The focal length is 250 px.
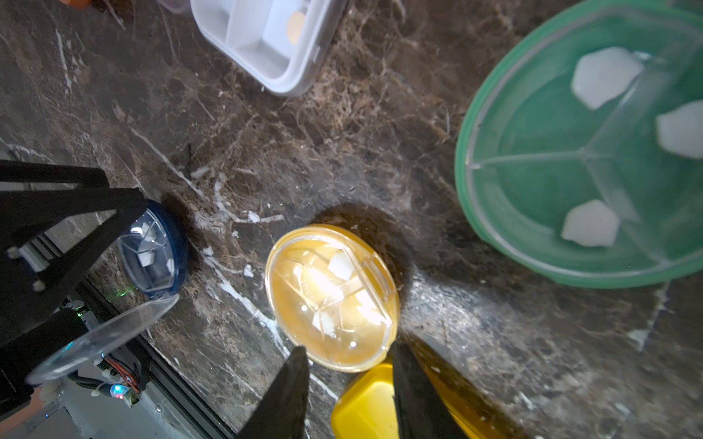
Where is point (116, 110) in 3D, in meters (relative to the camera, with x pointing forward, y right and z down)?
(0.185, -0.176, -0.075)

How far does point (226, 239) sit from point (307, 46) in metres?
0.127

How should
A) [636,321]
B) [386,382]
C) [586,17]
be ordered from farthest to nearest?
[386,382] → [636,321] → [586,17]

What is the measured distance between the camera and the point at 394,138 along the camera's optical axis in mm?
106

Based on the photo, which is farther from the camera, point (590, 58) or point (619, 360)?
point (619, 360)

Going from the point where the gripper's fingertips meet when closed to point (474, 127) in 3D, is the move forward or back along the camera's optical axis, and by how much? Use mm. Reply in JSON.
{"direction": "back", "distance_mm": 17}

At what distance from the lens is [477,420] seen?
11.9 centimetres

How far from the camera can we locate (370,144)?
11.1 cm

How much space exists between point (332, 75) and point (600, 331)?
0.144m

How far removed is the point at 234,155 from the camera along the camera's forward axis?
14.7 centimetres

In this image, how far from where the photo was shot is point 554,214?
8.5 centimetres

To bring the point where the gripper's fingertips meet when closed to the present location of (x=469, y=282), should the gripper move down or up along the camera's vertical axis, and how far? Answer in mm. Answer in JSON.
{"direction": "up", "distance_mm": 24}

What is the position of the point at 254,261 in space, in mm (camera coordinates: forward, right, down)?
(165, -64, 27)

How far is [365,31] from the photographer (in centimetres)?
9.9

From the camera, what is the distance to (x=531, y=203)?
3.42 inches

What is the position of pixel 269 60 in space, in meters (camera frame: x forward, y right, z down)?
(0.111, -0.037, -0.067)

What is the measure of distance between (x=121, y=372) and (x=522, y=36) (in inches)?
17.47

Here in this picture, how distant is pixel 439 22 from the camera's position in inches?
3.48

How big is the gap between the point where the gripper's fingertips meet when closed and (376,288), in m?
0.028

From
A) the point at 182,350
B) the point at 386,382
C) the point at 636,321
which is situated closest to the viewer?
the point at 636,321

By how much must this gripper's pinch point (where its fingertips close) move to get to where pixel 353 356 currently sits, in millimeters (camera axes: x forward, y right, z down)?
(31, 1, 16)

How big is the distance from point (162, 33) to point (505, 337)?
0.238 meters

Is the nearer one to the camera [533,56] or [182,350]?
[533,56]

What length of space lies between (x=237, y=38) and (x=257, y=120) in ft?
0.117

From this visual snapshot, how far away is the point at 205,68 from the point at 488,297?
183 mm

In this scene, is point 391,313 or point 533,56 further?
point 391,313

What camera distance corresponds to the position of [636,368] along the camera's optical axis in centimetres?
9.1
